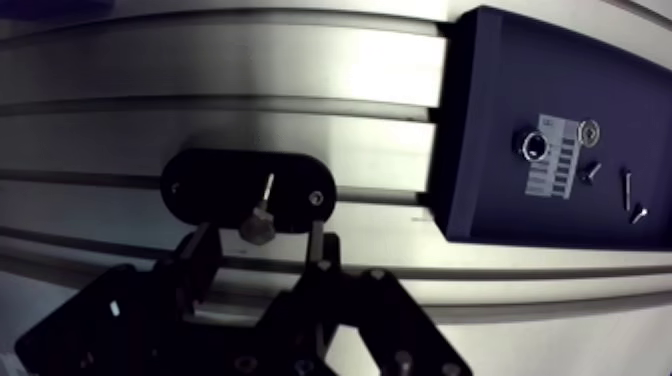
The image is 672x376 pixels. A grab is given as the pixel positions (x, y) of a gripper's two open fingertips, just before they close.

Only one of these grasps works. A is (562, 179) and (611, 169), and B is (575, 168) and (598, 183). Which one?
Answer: B

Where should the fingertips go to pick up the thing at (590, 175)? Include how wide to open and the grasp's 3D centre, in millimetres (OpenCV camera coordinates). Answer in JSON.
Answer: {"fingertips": [[572, 149], [601, 197]], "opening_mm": 44, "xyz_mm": [166, -16, 208]}

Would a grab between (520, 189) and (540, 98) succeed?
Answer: Yes

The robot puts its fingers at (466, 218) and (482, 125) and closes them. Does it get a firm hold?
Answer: No

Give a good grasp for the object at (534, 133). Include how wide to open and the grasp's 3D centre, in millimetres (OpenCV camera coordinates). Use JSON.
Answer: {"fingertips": [[519, 176], [535, 110]], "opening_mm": 41, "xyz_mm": [115, -32, 202]}

